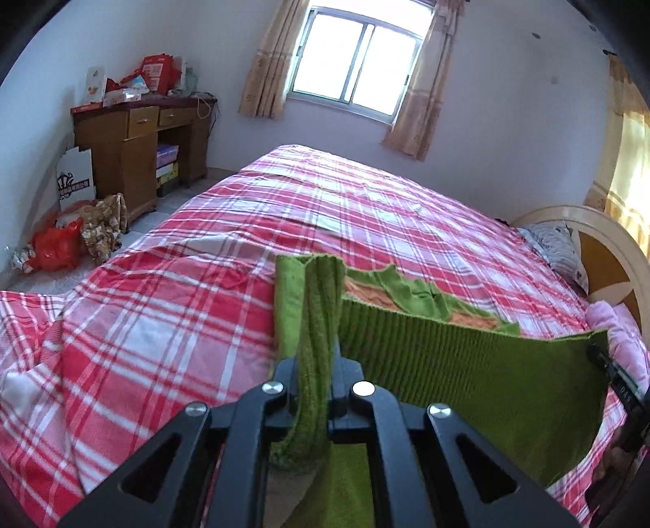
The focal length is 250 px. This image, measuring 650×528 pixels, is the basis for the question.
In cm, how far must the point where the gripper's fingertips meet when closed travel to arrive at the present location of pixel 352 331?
3.1

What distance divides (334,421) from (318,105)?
2287mm

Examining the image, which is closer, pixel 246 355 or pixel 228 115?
pixel 246 355

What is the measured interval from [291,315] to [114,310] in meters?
0.192

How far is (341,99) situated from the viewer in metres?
1.784

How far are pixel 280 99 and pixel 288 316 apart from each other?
210.4cm

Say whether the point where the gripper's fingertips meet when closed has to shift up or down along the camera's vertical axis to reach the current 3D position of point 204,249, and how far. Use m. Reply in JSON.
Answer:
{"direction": "up", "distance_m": 0.071}

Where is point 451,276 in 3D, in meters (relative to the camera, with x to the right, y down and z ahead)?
(0.281, 0.000, 0.469)

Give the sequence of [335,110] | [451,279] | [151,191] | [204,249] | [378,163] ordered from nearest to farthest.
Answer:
[204,249]
[451,279]
[151,191]
[335,110]
[378,163]

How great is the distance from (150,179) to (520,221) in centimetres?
287.8

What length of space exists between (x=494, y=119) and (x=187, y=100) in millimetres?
2662

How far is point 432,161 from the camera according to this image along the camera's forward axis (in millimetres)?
1922

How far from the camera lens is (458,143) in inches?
69.88

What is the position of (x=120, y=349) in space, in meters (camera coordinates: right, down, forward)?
(-0.180, 0.067, 0.168)

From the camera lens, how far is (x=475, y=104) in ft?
4.970

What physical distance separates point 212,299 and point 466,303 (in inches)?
16.31

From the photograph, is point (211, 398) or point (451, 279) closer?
point (211, 398)

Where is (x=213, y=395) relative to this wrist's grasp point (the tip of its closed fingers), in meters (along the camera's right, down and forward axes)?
(-0.084, 0.062, 0.042)

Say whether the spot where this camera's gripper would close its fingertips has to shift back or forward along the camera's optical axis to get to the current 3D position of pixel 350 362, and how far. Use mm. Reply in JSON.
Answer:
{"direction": "back", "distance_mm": 34}

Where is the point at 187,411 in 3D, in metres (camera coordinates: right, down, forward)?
(-0.042, 0.043, 0.063)

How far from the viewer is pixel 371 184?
905 millimetres

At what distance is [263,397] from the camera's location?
7.4cm

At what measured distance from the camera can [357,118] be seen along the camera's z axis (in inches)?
71.98

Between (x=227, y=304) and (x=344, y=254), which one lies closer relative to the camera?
(x=227, y=304)

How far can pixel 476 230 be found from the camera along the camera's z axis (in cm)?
89.2

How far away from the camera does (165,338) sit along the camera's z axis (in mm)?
195

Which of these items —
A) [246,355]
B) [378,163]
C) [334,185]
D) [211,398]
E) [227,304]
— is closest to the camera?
[211,398]
